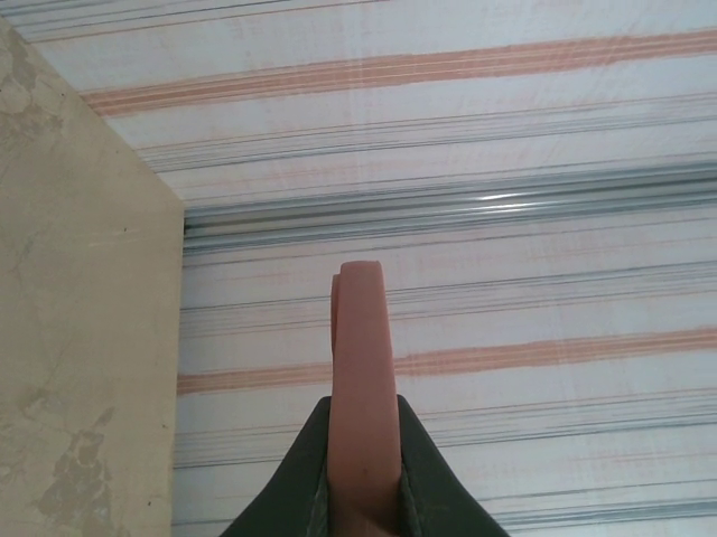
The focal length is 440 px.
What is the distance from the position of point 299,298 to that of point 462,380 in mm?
284

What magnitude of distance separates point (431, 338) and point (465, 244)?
0.167m

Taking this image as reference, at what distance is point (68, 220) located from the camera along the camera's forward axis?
16.26 inches

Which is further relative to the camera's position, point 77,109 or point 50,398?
point 77,109

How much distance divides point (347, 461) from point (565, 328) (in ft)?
2.288

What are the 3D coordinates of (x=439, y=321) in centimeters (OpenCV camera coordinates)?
(13.5, 8.8, 68.8)

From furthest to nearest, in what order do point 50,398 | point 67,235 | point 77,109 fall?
point 77,109
point 67,235
point 50,398

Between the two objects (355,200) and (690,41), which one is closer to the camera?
(690,41)

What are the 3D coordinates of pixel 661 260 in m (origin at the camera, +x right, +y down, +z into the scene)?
(0.501, -0.009, 0.705)

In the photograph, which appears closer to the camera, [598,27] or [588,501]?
[598,27]

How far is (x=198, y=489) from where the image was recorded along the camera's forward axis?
0.628 meters

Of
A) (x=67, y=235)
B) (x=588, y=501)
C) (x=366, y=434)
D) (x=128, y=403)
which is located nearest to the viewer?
(x=366, y=434)

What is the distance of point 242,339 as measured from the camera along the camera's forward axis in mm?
691

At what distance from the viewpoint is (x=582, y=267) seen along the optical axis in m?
0.706

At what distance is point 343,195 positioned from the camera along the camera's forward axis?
2.317ft

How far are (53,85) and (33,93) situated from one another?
0.103 ft

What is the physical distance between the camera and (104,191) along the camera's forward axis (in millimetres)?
476

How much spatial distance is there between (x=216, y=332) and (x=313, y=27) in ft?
1.569

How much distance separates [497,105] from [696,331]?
19.13 inches

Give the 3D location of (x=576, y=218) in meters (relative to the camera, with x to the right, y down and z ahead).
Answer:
(0.374, -0.079, 0.731)

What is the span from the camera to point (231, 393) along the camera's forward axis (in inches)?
26.27

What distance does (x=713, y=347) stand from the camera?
66.1cm

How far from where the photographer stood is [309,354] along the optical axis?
68.1cm
